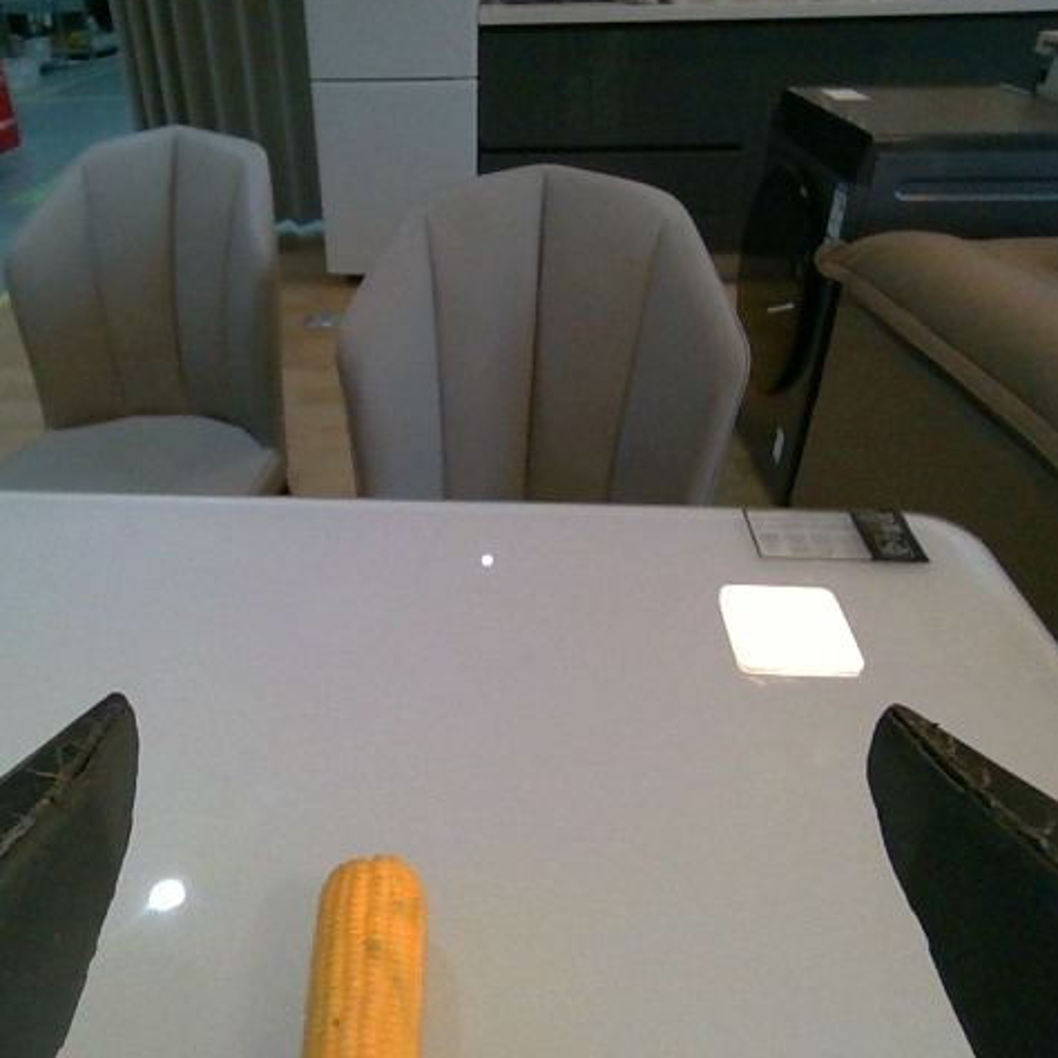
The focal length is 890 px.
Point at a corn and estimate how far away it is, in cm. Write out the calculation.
Position in the image: (367, 969)
Endpoints: (314, 955), (423, 959)
Size in the image = sqrt((423 - 314)^2 + (959 - 955)^2) = 109 px
True size: about 4.8 cm
Depth = focal length * true size / size in the image = 890 * 4.8 / 109 = 39.2 cm
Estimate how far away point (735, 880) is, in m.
0.47
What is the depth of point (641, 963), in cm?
42.9
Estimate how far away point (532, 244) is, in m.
1.06
